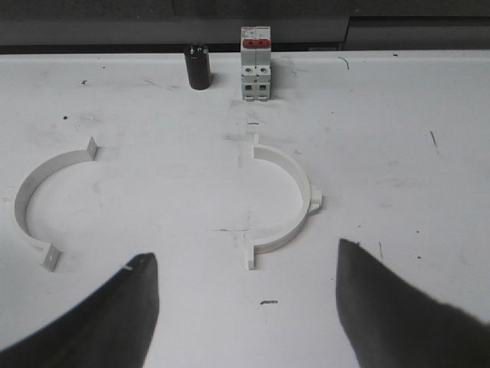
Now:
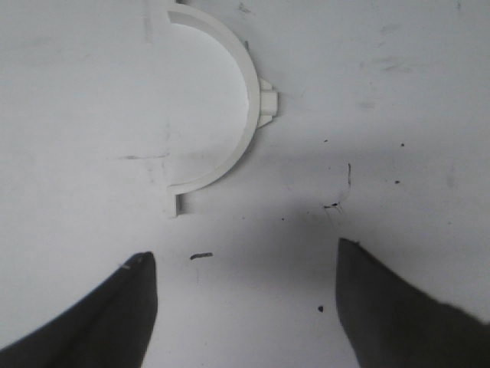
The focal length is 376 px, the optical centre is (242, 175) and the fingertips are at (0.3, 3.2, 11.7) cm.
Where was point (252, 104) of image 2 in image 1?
[305, 201]
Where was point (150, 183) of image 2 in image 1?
[234, 247]
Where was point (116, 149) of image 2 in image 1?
[214, 224]
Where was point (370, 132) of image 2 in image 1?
[391, 222]
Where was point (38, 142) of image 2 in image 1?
[165, 219]
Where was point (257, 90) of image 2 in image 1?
[308, 188]
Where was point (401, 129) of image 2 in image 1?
[414, 221]
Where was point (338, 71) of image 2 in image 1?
[362, 185]
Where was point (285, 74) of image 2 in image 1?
[327, 185]
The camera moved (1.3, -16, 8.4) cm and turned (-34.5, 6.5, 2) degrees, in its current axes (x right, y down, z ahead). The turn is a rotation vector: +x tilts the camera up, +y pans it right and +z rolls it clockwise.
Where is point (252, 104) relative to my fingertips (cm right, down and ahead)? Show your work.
Match in image 1: (305, 201)
Lens distortion: small
Without the rotation = (305, 201) rotated by (34.5, -6.5, -2) degrees = (263, -48)
Parallax in y = -48 - 104 = -152 px
Pixels from centre = -48 - 175 = -223 px
Depth = (focal length * move down - pixels from centre * move ahead) / parallax = (376 * (-16) - (-223) * 8.4) / (-152) = (-6016 - (-1873.2)) / (-152) = -4142.8 / (-152) = 27.3 cm
Right of the camera = (x - centre x) * depth / focal length = (252 - 242) * 27.3 / 376 = 0.7 cm
Down from the camera = (y - centre y) * depth / focal length = (104 - 175) * 27.3 / 376 = -5.2 cm
From the fingertips = (right, down, depth) - fingertips = (0.7, -5.2, 27.3) - (0.3, 3.2, 11.7) = (0.4, -8.4, 15.6) cm
Would closing now pinch that exact spot? no
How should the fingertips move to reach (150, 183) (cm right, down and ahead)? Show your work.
Match in image 1: (234, 247)
Lens distortion: small
Without the rotation = (234, 247) rotated by (34.5, -6.5, -2) degrees = (186, 11)
Parallax in y = 11 - 183 = -172 px
Pixels from centre = 11 - 175 = -164 px
Depth = (focal length * move down - pixels from centre * move ahead) / parallax = (376 * (-16) - (-164) * 8.4) / (-172) = (-6016 - (-1377.6)) / (-172) = -4638.4 / (-172) = 27.0 cm
Right of the camera = (x - centre x) * depth / focal length = (150 - 242) * 27.0 / 376 = -6.6 cm
Down from the camera = (y - centre y) * depth / focal length = (183 - 175) * 27.0 / 376 = 0.6 cm
From the fingertips = (right, down, depth) - fingertips = (-6.6, 0.6, 27.0) - (0.3, 3.2, 11.7) = (-6.9, -2.6, 15.3) cm
Would closing now pinch that exact spot? no
